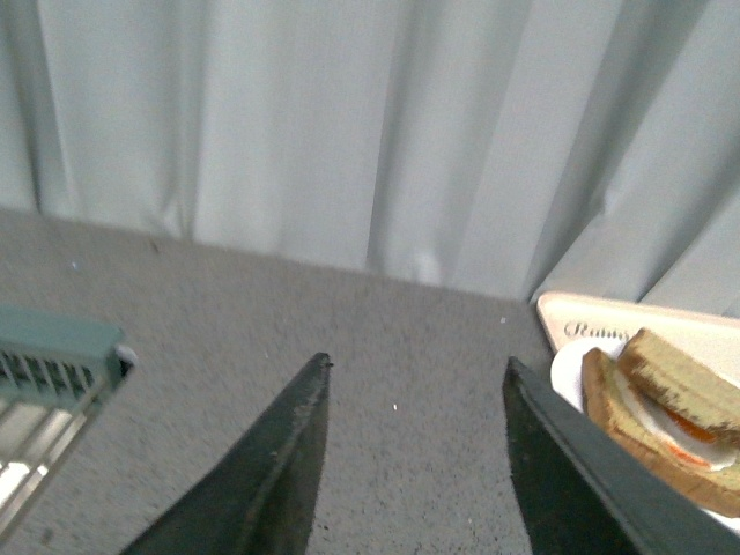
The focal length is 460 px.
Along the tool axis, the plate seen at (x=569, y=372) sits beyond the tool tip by 27 cm.
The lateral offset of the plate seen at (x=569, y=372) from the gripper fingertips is 19 cm to the right.
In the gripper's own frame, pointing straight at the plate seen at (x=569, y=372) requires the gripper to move down.
